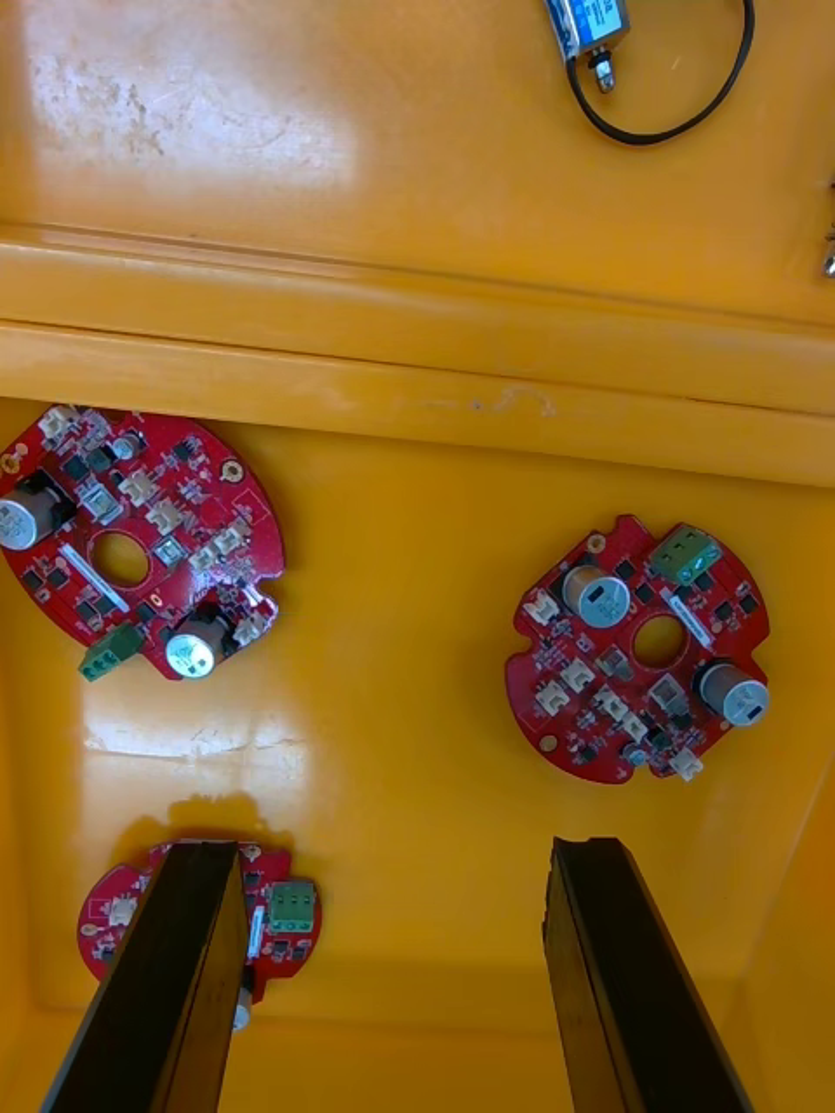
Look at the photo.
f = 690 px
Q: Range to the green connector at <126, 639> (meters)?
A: The green connector at <126, 639> sits about 0.218 meters away.
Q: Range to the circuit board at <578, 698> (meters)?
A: The circuit board at <578, 698> sits about 0.223 meters away.
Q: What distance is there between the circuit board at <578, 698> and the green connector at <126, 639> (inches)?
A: Roughly 5.8 inches in a straight line.
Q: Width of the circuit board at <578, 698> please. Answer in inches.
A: I'd estimate 3.6 inches.
